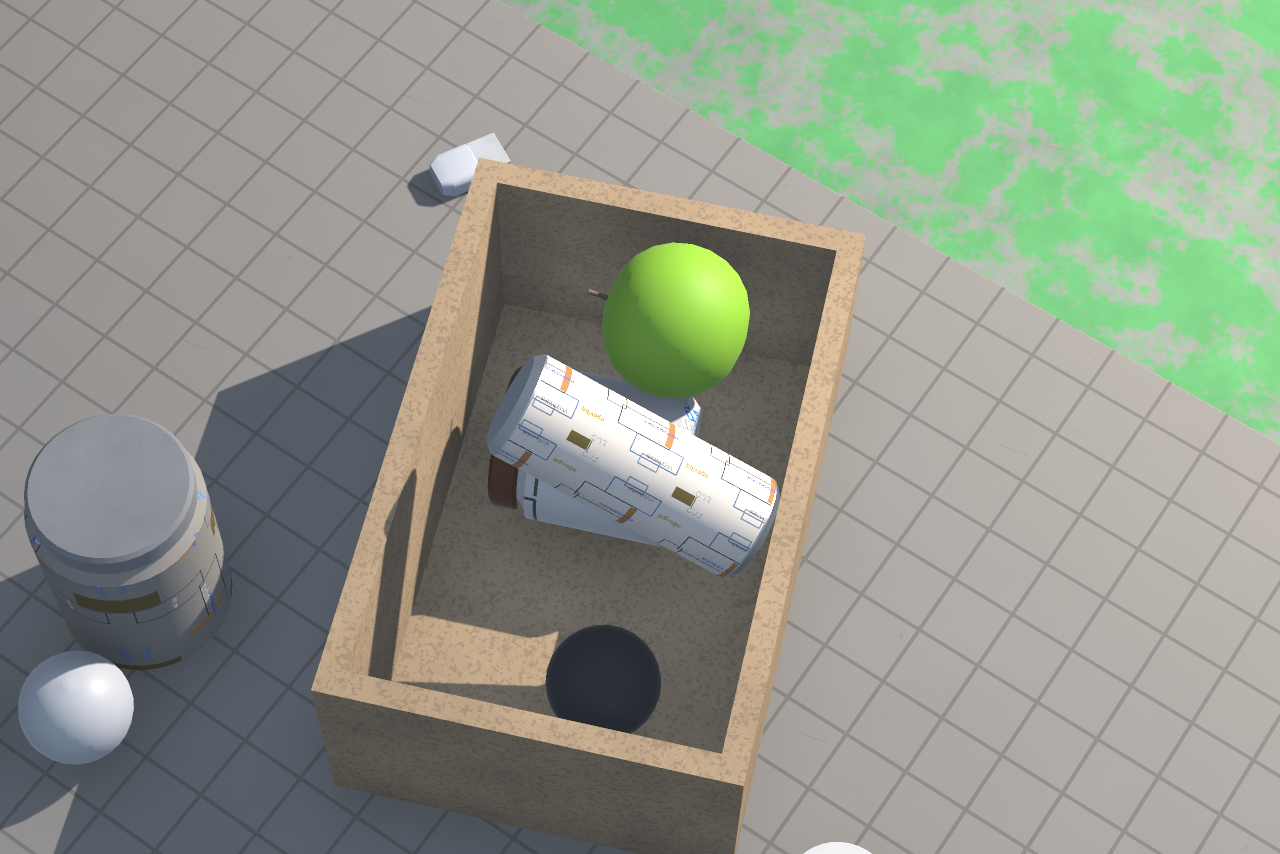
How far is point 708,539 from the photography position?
3.906 ft

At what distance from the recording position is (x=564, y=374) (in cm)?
118.1

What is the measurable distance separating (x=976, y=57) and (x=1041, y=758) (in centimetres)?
115.3

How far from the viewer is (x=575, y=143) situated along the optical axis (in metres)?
1.447

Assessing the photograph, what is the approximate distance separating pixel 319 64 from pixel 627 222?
0.894ft

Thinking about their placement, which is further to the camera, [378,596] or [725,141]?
[725,141]

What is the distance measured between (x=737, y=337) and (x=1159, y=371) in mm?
982

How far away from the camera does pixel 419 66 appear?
1.472 metres

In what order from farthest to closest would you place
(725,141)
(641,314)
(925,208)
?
1. (925,208)
2. (725,141)
3. (641,314)

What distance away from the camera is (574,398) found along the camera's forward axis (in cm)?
117.4

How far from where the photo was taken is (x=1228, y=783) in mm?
1268

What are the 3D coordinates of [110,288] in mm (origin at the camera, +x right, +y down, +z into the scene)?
(-289, -76, 1396)

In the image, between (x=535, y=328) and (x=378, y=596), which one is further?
(x=535, y=328)

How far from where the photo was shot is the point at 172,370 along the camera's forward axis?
137.2 centimetres

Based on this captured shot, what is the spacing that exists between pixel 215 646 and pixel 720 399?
0.970 feet

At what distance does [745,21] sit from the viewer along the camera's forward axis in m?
2.323

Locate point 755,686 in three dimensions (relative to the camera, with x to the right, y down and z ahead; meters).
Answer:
(0.052, 0.118, 1.159)
